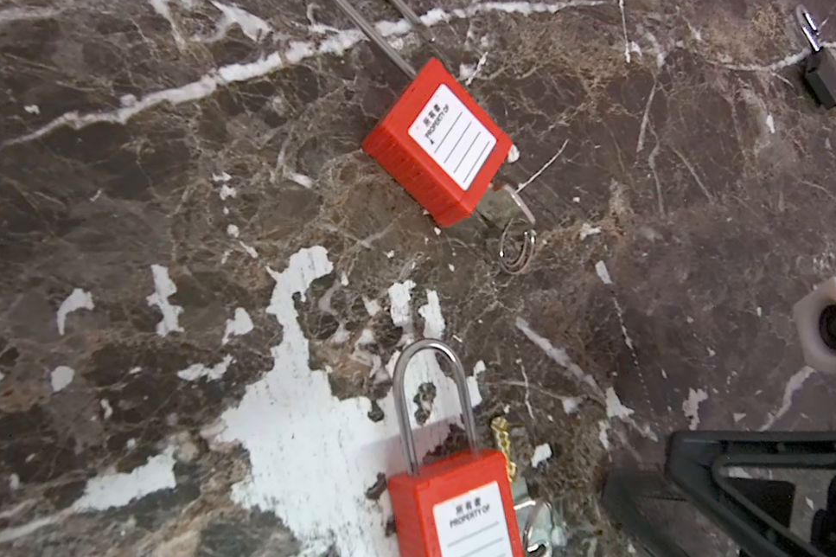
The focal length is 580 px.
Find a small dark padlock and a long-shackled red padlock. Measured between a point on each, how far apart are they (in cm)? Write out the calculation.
Small dark padlock: pixel (820, 73), depth ≈ 38.6 cm
Long-shackled red padlock: pixel (451, 498), depth ≈ 19.1 cm
Gap in the image plane ≈ 32.8 cm
Depth gap = 38.6 - 19.1 = 19.5 cm
Total distance = sqrt(gap in the image plane^2 + depth gap^2) = sqrt(32.8^2 + 19.5^2) = 38.2 cm
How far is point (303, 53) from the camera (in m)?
0.216
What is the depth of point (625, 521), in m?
0.234
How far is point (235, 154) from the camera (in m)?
0.197
